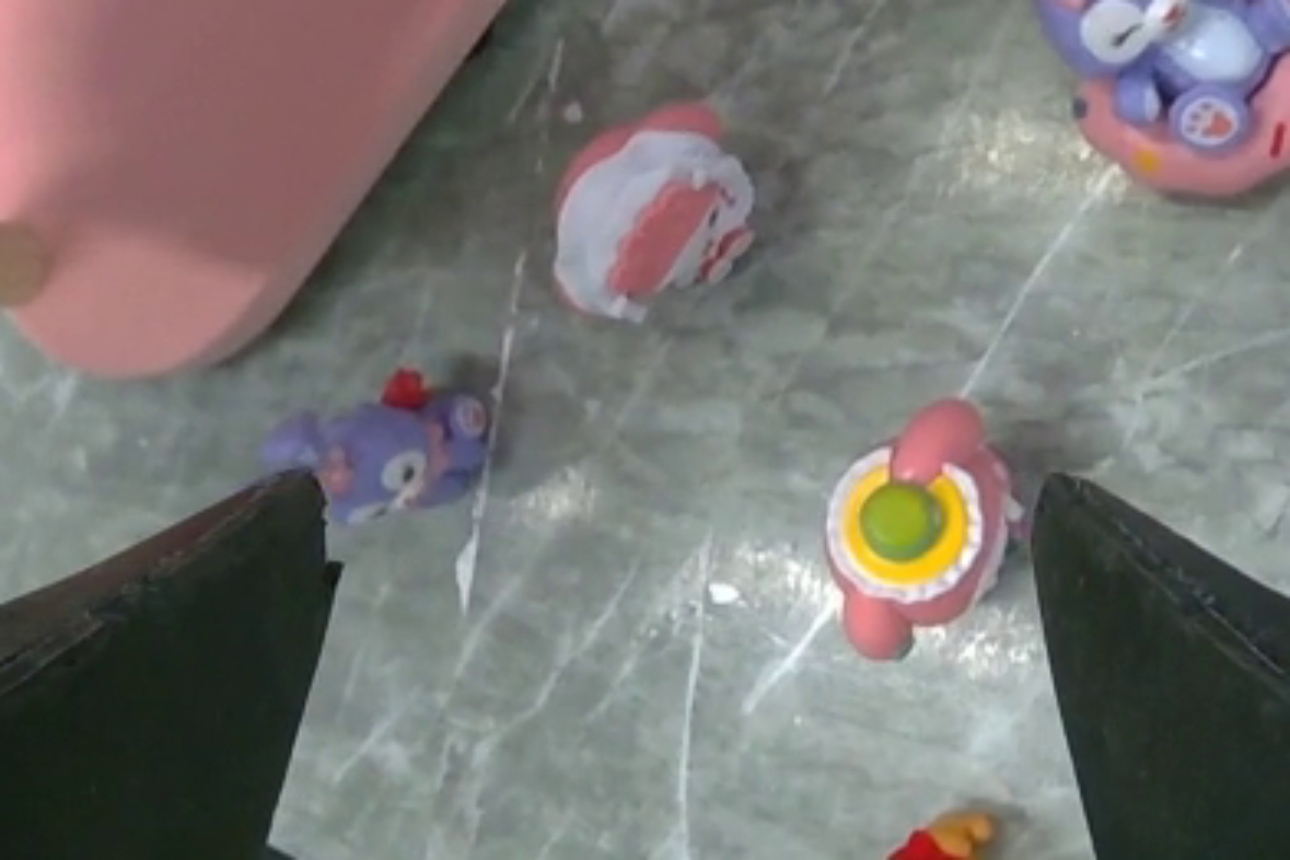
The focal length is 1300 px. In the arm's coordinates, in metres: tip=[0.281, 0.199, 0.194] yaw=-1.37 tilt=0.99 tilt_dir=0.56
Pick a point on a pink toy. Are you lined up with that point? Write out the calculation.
Pink toy: pixel (920, 520)
Spot straight below the gripper: (1072, 442)
Error right in the picture ≈ -0.016 m
Error up in the picture ≈ -0.014 m
Picture right, in the arm's axes = (cos(yaw), sin(yaw)) = (cos(-1.37), sin(-1.37)) = (0.199, -0.980)
Picture up, in the arm's axes = (-sin(yaw), cos(yaw)) = (0.980, 0.199)
Move = error right * picture right + error up * picture up = -0.016 * (0.199, -0.980) + (-0.014) * (0.980, 0.199) = (-0.017, 0.013) m
Goal = tip + move = (0.281, 0.199) + (-0.017, 0.013) = (0.264, 0.212) m
Distance to move = sqrt((-0.017)^2 + 0.013^2) = 0.021 m
Lined up (within 0.02 m)? 0.021 >= 0.02, so no
